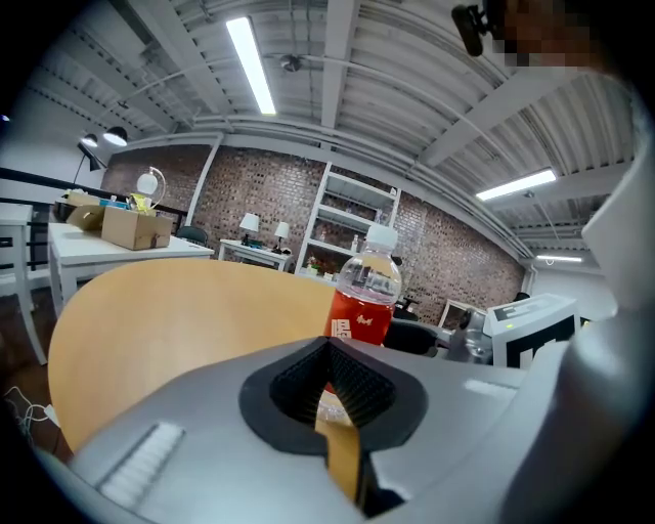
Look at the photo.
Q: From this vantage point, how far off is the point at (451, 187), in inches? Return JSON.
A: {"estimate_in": 75.7}
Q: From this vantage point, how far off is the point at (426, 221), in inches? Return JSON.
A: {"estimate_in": 94.4}
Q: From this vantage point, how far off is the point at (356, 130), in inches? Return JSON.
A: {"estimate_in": 78.2}
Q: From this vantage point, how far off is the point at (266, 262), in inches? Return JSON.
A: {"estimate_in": 65.9}
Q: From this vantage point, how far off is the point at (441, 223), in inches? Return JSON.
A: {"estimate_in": 95.1}
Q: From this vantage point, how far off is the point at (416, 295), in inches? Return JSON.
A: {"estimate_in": 98.0}
